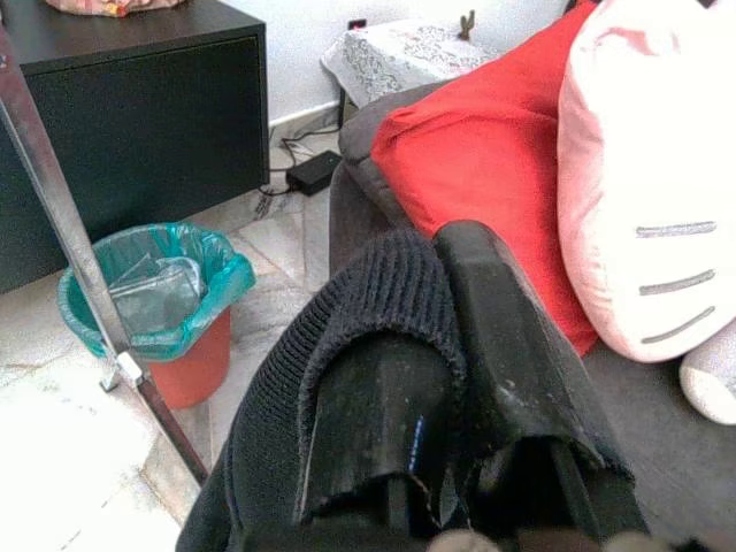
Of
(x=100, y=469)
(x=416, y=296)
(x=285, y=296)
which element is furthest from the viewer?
(x=285, y=296)

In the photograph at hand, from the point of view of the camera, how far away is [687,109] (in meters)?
0.359

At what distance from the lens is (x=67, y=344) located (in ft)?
2.927

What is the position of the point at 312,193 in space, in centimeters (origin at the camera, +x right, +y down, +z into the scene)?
(-15.9, -20.2, 129.4)

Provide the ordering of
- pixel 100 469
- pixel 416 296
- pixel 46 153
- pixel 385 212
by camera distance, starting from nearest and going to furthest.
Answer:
pixel 416 296
pixel 46 153
pixel 385 212
pixel 100 469

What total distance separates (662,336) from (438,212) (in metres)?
0.226

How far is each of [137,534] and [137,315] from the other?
324mm

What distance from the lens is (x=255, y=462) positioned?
10.0cm

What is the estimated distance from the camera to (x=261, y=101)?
0.851 m

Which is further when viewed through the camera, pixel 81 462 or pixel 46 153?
pixel 81 462

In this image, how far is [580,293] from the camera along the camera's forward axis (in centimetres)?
43.8

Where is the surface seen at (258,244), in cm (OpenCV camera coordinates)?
(-27.3, -5.6, 114.6)

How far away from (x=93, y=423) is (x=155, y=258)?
0.299 metres

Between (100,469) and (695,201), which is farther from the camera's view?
(100,469)

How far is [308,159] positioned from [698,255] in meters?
1.098

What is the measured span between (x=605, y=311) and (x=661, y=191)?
0.111 m

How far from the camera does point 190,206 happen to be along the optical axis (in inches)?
33.82

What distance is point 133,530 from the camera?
69.2 cm

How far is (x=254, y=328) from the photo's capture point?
0.963 meters

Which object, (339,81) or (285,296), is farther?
(339,81)

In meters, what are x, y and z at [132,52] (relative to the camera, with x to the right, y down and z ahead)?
(-0.323, -0.292, 0.640)

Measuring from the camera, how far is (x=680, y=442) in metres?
0.467

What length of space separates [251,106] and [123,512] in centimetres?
69.0
